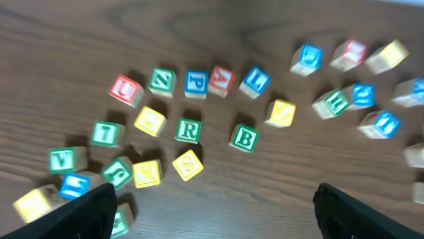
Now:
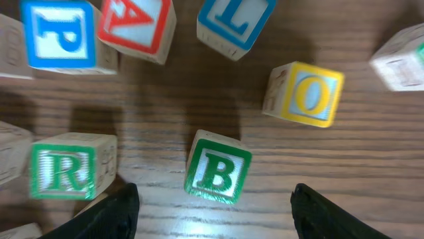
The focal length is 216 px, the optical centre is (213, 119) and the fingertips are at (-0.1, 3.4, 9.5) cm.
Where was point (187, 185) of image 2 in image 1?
[233, 142]
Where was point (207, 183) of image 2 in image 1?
[241, 142]
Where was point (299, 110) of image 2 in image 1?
[278, 118]
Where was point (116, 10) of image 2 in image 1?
[215, 76]
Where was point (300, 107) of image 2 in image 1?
[279, 117]
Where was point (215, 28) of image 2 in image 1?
[249, 84]
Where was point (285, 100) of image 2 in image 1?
[273, 114]
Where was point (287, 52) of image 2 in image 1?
[275, 97]
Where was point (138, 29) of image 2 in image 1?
[222, 83]
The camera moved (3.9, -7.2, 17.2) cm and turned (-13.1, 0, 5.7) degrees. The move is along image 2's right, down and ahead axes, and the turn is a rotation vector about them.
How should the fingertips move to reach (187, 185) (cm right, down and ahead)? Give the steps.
In image 1: (233, 142)
Lens distortion: small
With the camera's turn undone = (233, 142) rotated by (13.1, 0, -5.7) degrees = (233, 90)
Disparity in y = 90 - 185 = -95 px
Pixels from centre = 90 - 119 = -29 px
Depth = (focal length * move down - pixels from centre * move ahead) / disparity = (216 * (-7.2) - (-29) * 17.2) / (-95) = (-1555.2 - (-498.8)) / (-95) = -1056.4 / (-95) = 11.1 cm
Right of the camera = (x - centre x) * depth / focal length = (187 - 213) * 11.1 / 216 = -1.3 cm
Down from the camera = (y - centre y) * depth / focal length = (185 - 119) * 11.1 / 216 = 3.4 cm
Offset = (right, down, depth) - fingertips = (-1.3, 3.4, 11.1) - (-0.1, 3.4, 9.5) = (-1.2, 0.0, 1.6) cm
Between the fingers? maybe
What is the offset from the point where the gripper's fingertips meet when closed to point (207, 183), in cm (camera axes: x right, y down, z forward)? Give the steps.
In image 1: (241, 142)
Lens distortion: small
With the camera's turn undone = (241, 142) rotated by (13.1, 0, -5.7) degrees = (241, 90)
Disparity in y = 90 - 183 = -93 px
Pixels from centre = 90 - 119 = -29 px
Depth = (focal length * move down - pixels from centre * move ahead) / disparity = (216 * (-7.2) - (-29) * 17.2) / (-93) = (-1555.2 - (-498.8)) / (-93) = -1056.4 / (-93) = 11.4 cm
Right of the camera = (x - centre x) * depth / focal length = (207 - 213) * 11.4 / 216 = -0.3 cm
Down from the camera = (y - centre y) * depth / focal length = (183 - 119) * 11.4 / 216 = 3.4 cm
Offset = (right, down, depth) - fingertips = (-0.3, 3.4, 11.4) - (-0.1, 3.4, 9.5) = (-0.2, 0.0, 1.9) cm
Between the fingers? no
